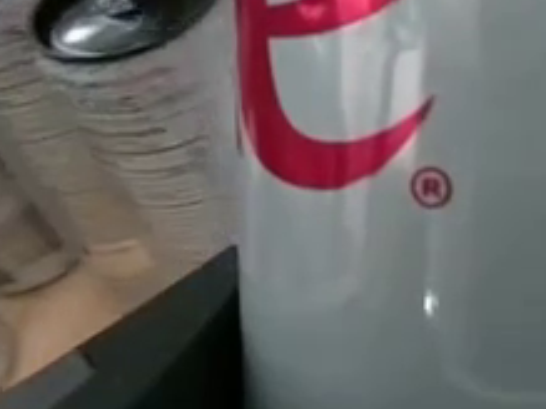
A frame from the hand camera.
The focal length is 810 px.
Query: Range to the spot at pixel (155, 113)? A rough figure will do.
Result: 9 inches.
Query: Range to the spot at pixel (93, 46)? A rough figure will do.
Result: 9 inches.
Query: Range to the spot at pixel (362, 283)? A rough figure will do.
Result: 3 inches.
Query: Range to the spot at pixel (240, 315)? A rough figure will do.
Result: 4 inches.
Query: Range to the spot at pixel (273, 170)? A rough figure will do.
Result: 3 inches.
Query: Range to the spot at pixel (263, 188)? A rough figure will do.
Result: 3 inches.
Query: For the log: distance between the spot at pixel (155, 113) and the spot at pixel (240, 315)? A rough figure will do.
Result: 5 inches.
